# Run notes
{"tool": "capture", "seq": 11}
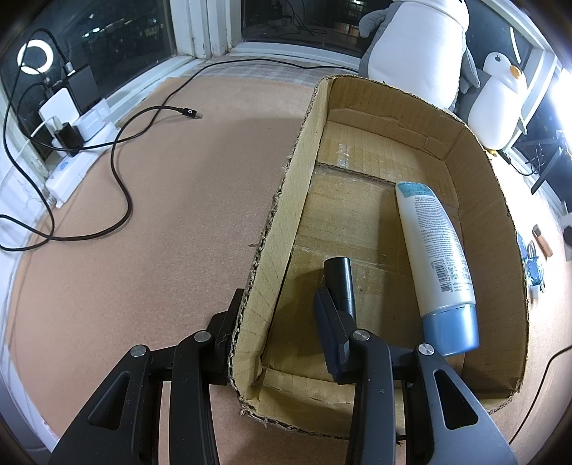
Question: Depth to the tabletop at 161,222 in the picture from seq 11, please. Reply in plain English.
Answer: 15.3cm.

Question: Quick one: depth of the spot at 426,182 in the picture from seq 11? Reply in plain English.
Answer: Maybe 17.7cm.

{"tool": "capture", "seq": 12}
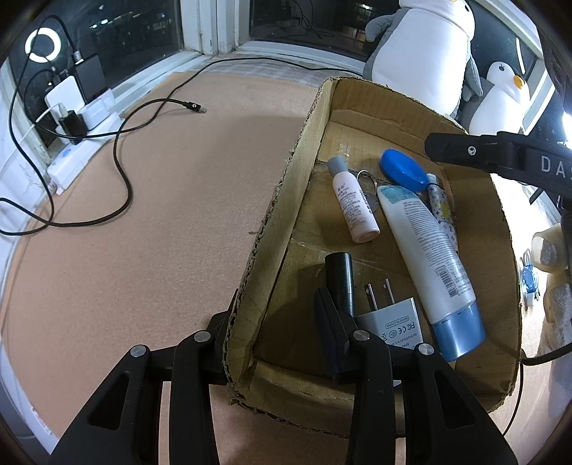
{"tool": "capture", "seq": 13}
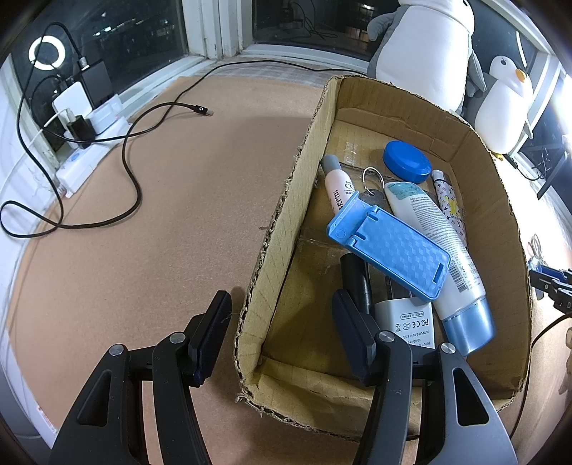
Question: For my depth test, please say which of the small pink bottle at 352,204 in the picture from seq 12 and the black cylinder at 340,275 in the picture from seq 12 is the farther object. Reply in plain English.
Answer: I'd go with the small pink bottle.

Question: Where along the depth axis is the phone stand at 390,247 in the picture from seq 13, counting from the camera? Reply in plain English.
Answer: 11.3cm.

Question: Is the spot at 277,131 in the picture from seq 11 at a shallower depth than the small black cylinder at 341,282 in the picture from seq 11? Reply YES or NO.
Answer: NO.

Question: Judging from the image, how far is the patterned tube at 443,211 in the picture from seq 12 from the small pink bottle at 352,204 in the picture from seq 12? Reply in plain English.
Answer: They're about 9.6cm apart.

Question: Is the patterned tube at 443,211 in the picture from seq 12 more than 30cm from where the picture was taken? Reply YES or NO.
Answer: NO.

